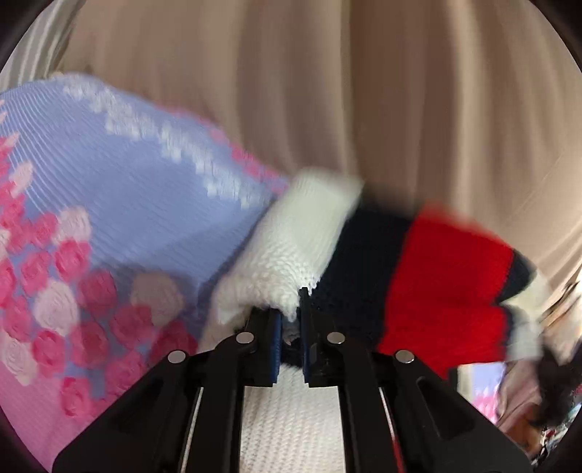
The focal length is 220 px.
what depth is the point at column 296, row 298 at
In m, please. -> 0.106 m
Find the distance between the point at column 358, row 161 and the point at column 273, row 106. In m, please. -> 0.144 m
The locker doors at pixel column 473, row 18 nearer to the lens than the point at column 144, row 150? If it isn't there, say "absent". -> absent
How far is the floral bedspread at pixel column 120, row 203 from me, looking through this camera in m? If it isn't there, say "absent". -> 0.130 m
